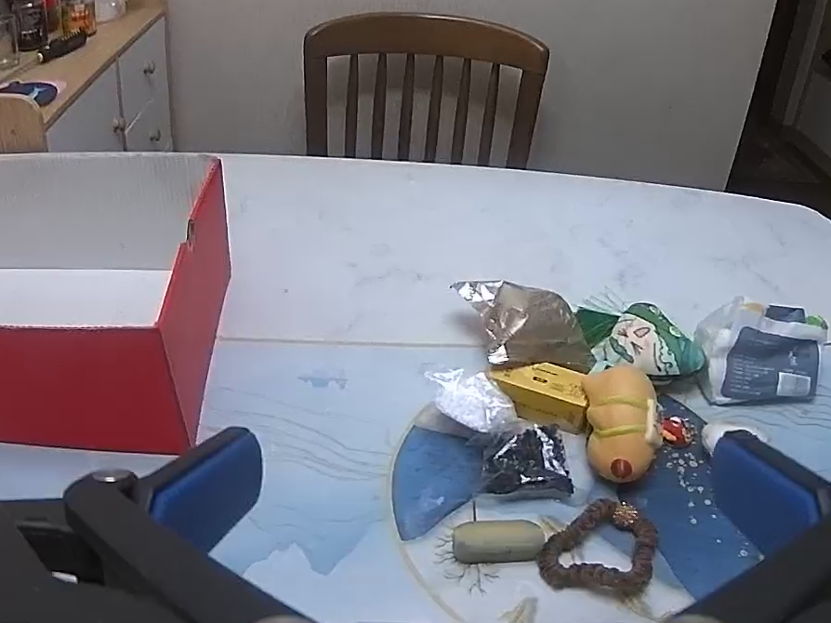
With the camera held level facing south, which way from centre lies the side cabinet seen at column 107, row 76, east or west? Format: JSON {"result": "east"}
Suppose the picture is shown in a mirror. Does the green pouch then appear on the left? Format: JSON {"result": "yes"}
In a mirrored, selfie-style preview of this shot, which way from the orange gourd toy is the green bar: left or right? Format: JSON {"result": "right"}
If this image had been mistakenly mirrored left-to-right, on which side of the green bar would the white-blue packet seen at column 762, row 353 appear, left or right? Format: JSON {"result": "left"}
